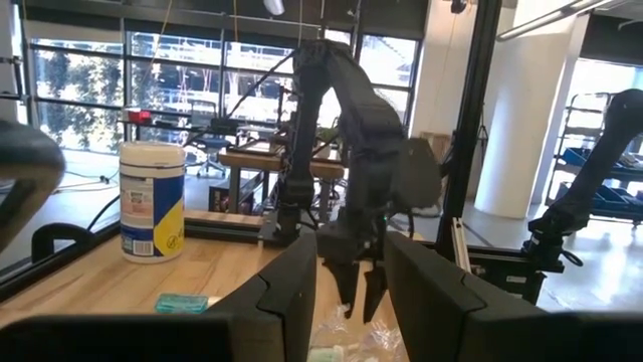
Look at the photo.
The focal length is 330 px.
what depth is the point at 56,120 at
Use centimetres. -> 441.4 centimetres
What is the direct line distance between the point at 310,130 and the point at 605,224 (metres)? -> 5.272 metres
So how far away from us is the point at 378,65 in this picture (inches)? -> 178.6 inches
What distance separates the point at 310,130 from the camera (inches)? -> 25.9 inches
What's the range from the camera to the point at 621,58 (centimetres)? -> 429.3 centimetres
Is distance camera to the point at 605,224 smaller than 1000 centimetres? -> yes
